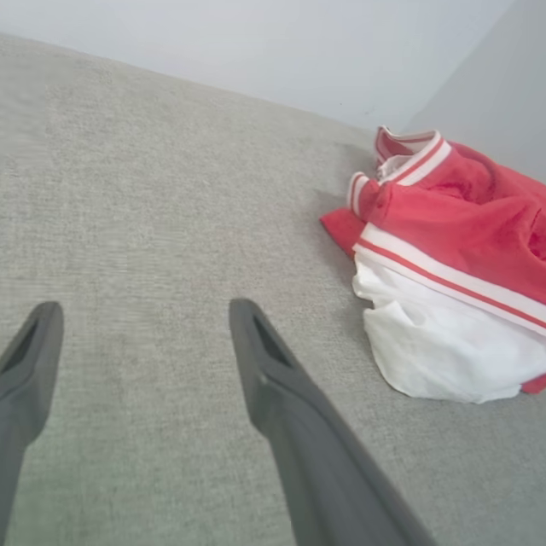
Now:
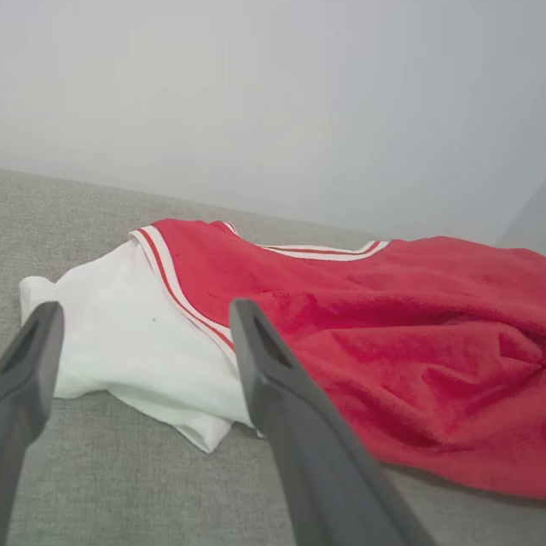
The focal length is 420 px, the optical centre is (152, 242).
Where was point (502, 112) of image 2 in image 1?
out of view
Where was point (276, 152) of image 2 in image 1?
[210, 20]
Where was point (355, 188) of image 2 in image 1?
[284, 69]
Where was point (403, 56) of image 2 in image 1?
out of view
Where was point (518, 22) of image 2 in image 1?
out of view
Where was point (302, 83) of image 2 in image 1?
out of view
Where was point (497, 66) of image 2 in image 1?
out of view
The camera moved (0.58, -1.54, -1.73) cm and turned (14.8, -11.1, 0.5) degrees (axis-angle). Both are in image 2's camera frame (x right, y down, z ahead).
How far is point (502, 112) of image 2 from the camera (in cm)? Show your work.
Match in image 1: out of view, so can't triangulate
Depth by eye ≈ 53.7 cm
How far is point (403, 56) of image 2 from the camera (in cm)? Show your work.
Match in image 1: out of view, so can't triangulate
Depth by eye ≈ 47.9 cm
